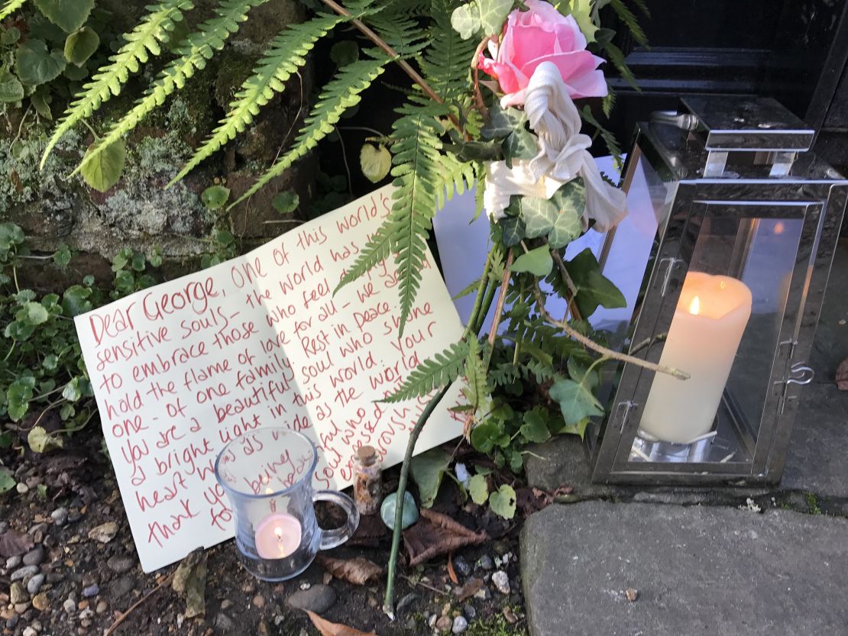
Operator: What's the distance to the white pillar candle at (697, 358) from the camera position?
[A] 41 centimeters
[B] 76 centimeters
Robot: [B] 76 centimeters
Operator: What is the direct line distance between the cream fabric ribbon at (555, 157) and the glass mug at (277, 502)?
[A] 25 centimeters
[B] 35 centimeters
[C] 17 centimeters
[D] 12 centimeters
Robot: [B] 35 centimeters
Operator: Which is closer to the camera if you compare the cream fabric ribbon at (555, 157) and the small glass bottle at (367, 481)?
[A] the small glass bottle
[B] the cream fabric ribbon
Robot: [B] the cream fabric ribbon
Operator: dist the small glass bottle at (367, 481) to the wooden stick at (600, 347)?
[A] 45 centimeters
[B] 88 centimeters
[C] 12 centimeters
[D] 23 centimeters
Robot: [D] 23 centimeters
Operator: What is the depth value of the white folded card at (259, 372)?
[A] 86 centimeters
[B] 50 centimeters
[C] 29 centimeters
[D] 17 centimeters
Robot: [A] 86 centimeters
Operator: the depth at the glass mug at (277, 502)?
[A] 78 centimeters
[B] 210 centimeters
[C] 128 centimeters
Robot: [A] 78 centimeters
